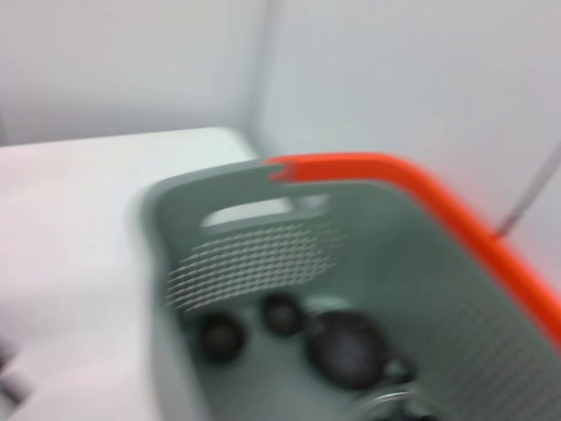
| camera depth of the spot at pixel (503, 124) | 15.7in |
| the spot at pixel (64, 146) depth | 25.9in |
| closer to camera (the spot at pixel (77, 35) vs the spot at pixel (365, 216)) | The spot at pixel (365, 216) |
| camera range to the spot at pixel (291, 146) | 27.1in |
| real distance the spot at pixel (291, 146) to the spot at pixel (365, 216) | 9.1in |
